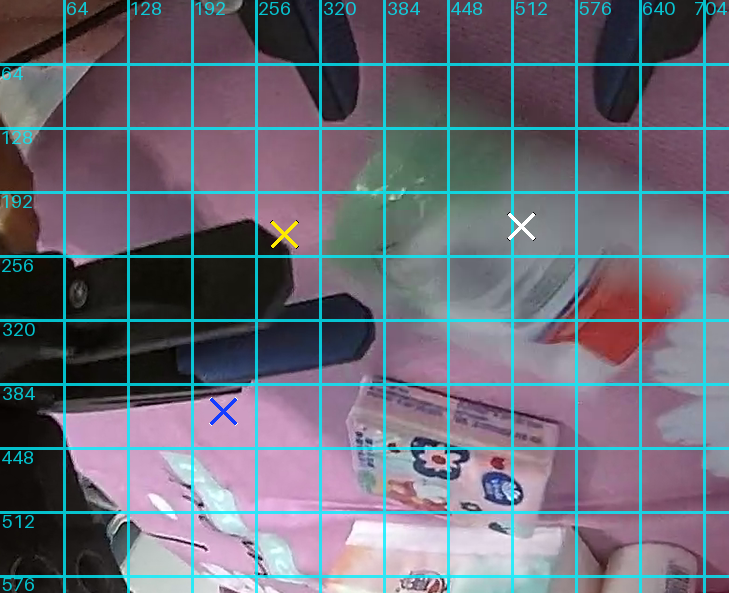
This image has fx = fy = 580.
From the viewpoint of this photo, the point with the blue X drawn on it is 30.3 cm away.
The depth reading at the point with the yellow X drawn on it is 19.4 cm.
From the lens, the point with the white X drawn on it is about 13.6 cm away.
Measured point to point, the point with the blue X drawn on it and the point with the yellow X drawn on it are 14.5 cm apart.
